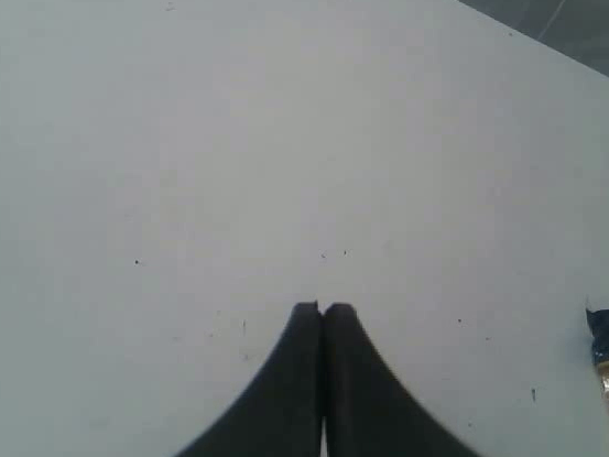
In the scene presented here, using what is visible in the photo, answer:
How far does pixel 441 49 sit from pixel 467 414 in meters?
0.374

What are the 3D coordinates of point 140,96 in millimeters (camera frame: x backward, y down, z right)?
(-354, -87, -107)

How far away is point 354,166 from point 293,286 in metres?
0.118

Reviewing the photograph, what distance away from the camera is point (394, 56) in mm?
494

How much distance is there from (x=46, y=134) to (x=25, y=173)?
0.031 m

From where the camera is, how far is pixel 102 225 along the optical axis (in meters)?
0.285

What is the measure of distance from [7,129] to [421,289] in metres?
0.253

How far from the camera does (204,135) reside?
0.351 meters

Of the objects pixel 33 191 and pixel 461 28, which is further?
pixel 461 28

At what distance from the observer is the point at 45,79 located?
33.7 centimetres

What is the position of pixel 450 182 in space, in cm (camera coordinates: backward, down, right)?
(-40.3, -3.5, 11.0)

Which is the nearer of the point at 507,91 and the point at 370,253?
the point at 370,253

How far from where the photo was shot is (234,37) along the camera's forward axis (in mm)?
432

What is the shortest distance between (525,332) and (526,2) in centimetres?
49.7

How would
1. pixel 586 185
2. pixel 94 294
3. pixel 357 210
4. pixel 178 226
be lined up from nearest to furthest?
pixel 94 294 → pixel 178 226 → pixel 357 210 → pixel 586 185

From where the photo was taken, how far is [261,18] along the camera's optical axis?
464 millimetres

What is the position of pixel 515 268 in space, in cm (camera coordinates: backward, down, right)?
(-36.7, 2.7, 14.3)

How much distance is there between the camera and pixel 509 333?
12.94 inches

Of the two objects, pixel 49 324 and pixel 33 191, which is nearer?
pixel 49 324

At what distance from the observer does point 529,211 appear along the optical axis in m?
0.411

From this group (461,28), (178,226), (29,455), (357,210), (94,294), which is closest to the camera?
(29,455)

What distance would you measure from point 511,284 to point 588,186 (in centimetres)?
16.6

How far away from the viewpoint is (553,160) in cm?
46.8
